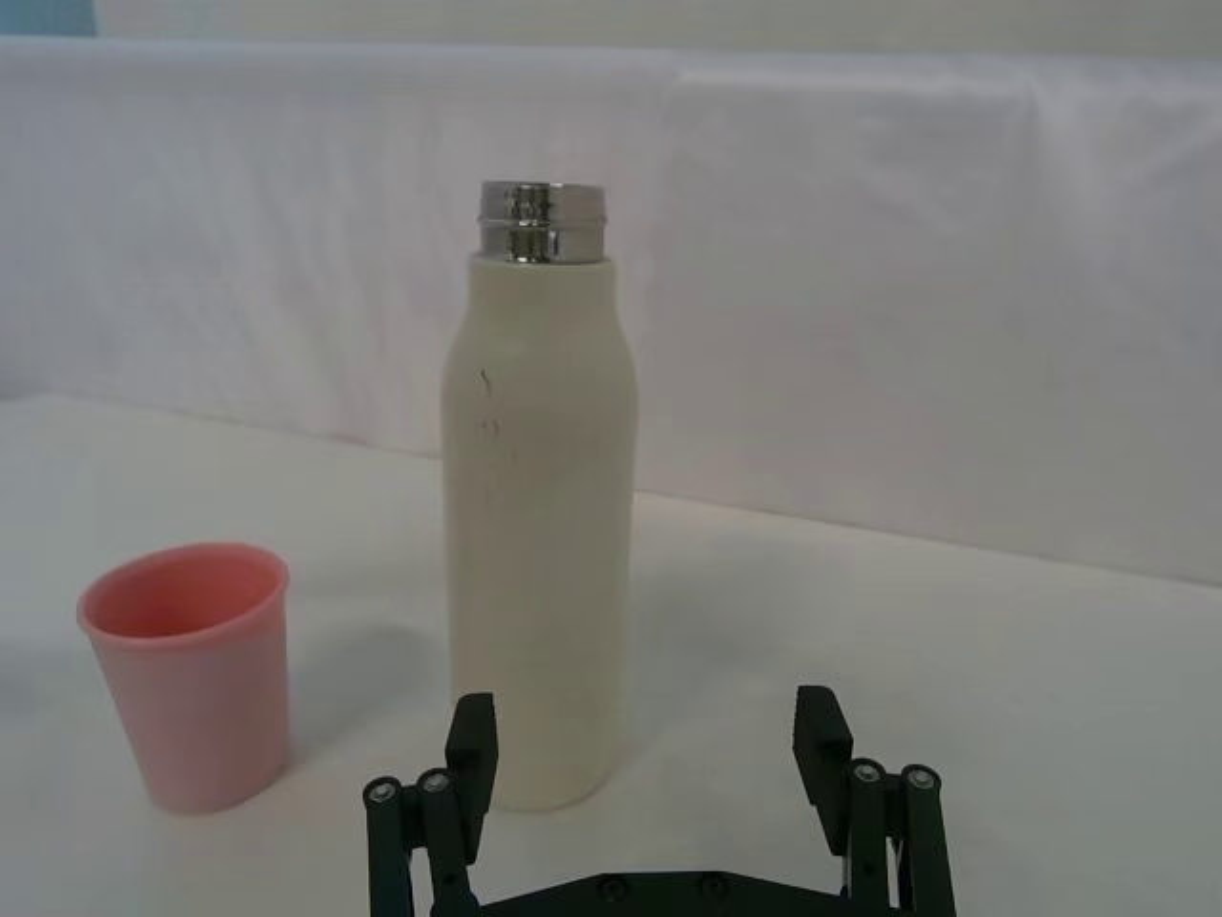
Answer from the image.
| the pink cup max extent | 10.0 cm. |
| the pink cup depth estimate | 25.0 cm. |
